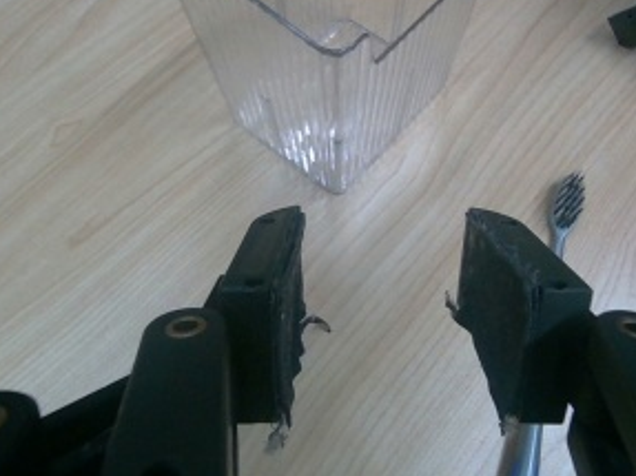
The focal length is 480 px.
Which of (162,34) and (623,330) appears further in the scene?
(162,34)

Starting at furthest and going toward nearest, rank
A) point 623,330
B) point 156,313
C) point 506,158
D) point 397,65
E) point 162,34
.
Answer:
point 162,34
point 506,158
point 156,313
point 397,65
point 623,330

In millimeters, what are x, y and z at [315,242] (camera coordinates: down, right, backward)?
(2, -1, -237)

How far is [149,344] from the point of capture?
70 mm

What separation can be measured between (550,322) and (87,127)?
26.6 centimetres

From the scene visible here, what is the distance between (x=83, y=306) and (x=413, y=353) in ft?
0.509

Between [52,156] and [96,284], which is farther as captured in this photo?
[52,156]

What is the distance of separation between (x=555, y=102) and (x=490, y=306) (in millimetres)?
218

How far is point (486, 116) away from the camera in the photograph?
0.857 ft

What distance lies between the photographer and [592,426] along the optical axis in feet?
0.227

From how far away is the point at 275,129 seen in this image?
0.230 m

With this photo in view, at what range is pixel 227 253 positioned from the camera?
0.237 m

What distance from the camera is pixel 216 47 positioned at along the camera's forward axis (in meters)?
0.204

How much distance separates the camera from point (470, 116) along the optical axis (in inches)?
10.30

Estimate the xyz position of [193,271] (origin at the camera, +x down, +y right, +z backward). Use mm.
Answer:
(16, -59, -235)

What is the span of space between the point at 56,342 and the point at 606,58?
33.1 cm

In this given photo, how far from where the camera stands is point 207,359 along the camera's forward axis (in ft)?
0.217

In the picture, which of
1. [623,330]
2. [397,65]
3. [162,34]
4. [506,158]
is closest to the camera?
[623,330]

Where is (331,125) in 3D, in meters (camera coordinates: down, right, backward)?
(-0.044, 0.005, -0.188)

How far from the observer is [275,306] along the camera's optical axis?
0.253 feet

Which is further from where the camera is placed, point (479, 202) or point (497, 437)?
point (479, 202)

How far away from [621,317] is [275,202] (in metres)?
0.191

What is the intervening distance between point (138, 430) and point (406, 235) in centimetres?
19.3
